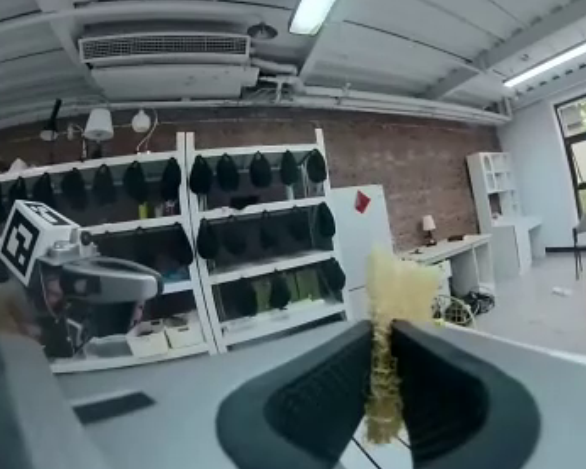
> delta depth the spot at (410, 215) vs the spot at (574, 14)? (Unit: metres) A rough figure will do. Leave out the unit.
2.2
> Along the viewing direction, how far away is the spot at (326, 232)? (Unit: metres) A rough figure will do. Leave out the unit.
2.0
> The spot at (505, 33) or the spot at (429, 126), farther from camera?
spot at (429, 126)
> Checking: how far is the spot at (429, 126) from the spot at (326, 232)? (Unit: metres) A rough figure will do. Leave out the unit.
2.5
> Measure the spot at (517, 300) to the spot at (505, 33), straight line. (Unit: metres) A rough figure will do. Leave out the unit.
3.0
> Where along the depth axis is the spot at (209, 137), counting from the camera? (Unit: metres) A rough figure will do. Leave out the unit.
2.4
